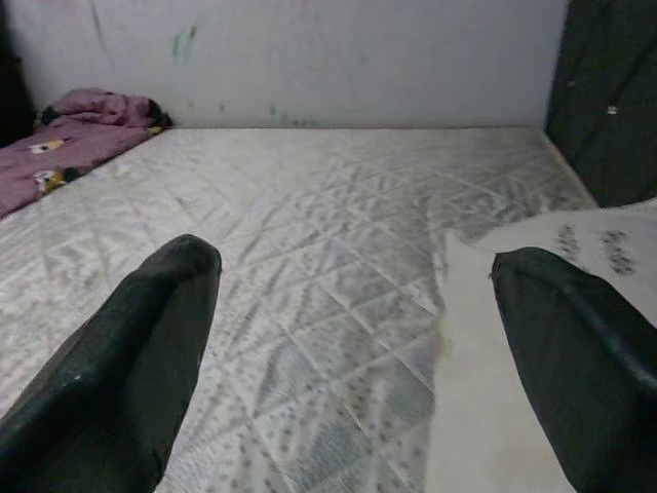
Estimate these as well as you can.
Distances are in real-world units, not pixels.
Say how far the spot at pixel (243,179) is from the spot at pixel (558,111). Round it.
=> 0.83 meters
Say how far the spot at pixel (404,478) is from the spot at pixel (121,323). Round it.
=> 0.42 meters
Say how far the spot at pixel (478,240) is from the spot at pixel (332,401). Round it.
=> 0.29 meters
